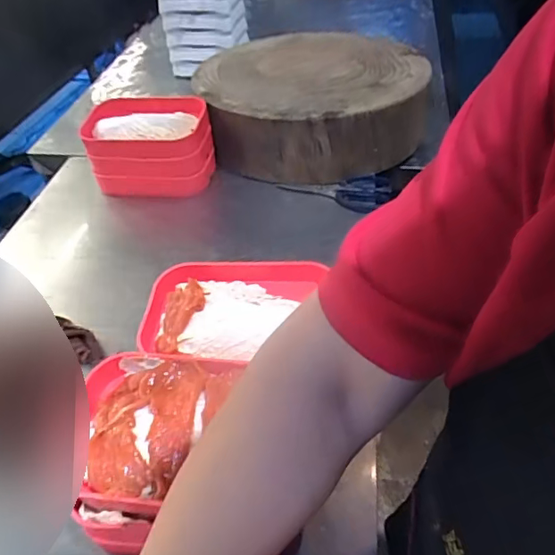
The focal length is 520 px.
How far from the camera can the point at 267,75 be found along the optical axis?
2.799 ft

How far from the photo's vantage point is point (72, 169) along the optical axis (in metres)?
0.842

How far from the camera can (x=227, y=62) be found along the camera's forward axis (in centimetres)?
90.2

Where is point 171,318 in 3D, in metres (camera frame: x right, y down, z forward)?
(-0.099, 0.039, 0.484)

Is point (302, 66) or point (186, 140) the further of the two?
point (302, 66)

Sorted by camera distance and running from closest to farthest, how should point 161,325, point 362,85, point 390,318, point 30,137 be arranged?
point 390,318 < point 161,325 < point 362,85 < point 30,137

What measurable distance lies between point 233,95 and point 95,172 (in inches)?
9.28

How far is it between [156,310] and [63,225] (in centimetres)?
32.8

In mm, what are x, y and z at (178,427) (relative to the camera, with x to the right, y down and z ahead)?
(-77, 117, 405)

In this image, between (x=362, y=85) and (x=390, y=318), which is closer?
(x=390, y=318)

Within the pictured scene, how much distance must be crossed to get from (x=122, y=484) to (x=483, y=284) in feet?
0.959

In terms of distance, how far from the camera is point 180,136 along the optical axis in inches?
29.45

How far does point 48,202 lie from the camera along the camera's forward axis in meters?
0.794

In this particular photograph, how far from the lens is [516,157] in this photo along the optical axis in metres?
0.215

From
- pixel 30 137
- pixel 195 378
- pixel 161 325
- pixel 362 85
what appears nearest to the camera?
pixel 195 378

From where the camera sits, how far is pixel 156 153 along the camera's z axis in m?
0.742

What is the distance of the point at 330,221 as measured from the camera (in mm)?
745

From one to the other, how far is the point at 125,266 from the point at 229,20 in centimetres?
59.5

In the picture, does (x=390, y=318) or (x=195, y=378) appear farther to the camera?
(x=195, y=378)

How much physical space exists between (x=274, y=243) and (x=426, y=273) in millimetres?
498

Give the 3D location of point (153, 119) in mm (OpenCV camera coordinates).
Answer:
(-179, -230, 752)

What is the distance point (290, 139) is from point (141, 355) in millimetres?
423

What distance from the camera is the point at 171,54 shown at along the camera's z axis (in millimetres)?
1054
